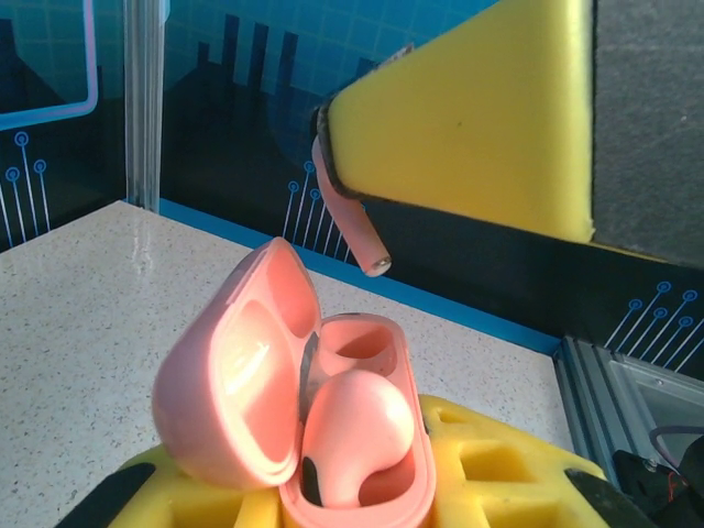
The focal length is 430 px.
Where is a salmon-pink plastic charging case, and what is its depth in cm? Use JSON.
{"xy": [228, 448], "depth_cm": 4.9}
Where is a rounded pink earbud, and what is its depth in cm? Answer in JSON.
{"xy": [360, 426], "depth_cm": 5.5}
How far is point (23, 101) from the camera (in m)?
0.485
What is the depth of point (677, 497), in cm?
38.0
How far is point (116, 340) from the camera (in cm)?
44.1
